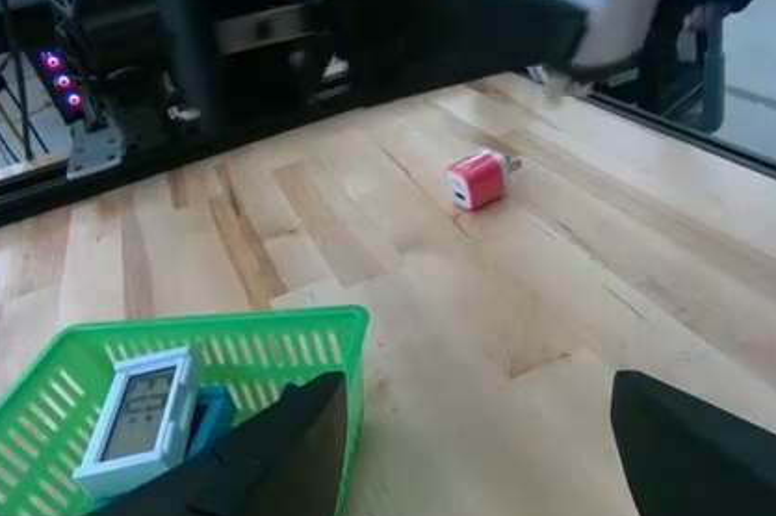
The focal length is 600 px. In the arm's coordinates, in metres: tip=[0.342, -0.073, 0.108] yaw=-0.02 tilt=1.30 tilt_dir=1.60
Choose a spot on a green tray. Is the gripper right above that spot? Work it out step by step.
Green tray: at (4, 479)
Where the gripper would land: below the picture
Gap right in the picture: about -0.196 m
Gap up in the picture: about 0.068 m
Picture right, in the arm's axes = (cos(yaw), sin(yaw)) = (cos(-0.02), sin(-0.02)) = (1.000, -0.020)
Picture up, in the arm's axes = (-sin(yaw), cos(yaw)) = (0.020, 1.000)
Move = gap right * picture right + gap up * picture up = -0.196 * (1.000, -0.020) + 0.068 * (0.020, 1.000) = (-0.195, 0.072) m
New position = tip + move = (0.342, -0.073) + (-0.195, 0.072) = (0.147, -0.001) m
Length of the move = sqrt((-0.195)^2 + 0.072^2) = 0.208 m
Lined up (within 0.02 m)? 0.208 >= 0.02, so no
